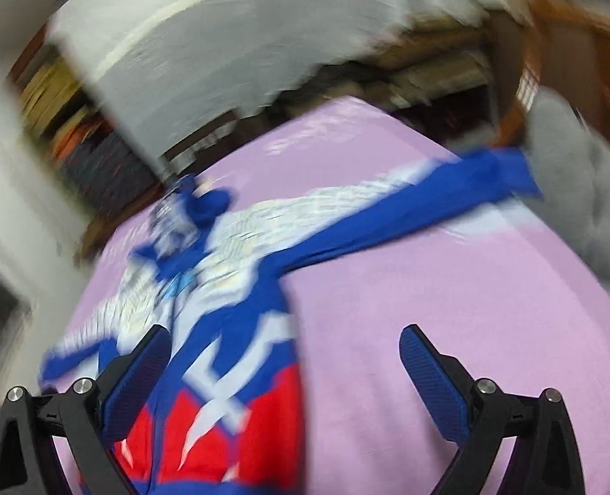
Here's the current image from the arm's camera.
Tell me the distance from the camera to the spot at (179, 134). Report lengths in centimetres.
Answer:
Approximately 104.7 cm
Tell me the distance from the camera to the spot at (92, 250). Report lengths in centimetres.
Answer:
Approximately 128.8 cm
Tell me the distance from the camera to the spot at (422, 104). Report lengths in centimetres.
Answer:
Approximately 111.9 cm
Tell me the distance from the camera to the spot at (519, 267). Report lengths in centimetres.
Answer:
Approximately 18.2 cm
Tell me the distance from the camera to the spot at (269, 364). Report lengths in centimetres.
Answer:
Approximately 22.0 cm
Tell me the distance from the camera to the spot at (285, 37). Report lengths in centimetres.
Answer:
Approximately 89.9 cm
What's the camera's distance to the spot at (433, 279)? Report lengths in centimetres.
Answer:
Approximately 22.0 cm
